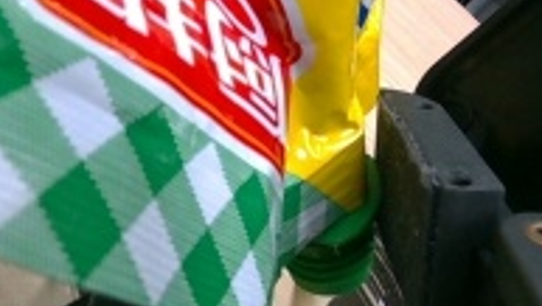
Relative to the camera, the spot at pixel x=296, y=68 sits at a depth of 8 centimetres.
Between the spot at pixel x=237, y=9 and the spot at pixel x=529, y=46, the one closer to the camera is the spot at pixel x=237, y=9.
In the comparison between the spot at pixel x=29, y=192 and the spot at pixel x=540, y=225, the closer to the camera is the spot at pixel x=29, y=192.
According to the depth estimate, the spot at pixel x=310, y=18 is 8 centimetres from the camera.
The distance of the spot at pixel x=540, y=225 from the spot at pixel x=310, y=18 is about 4 centimetres.
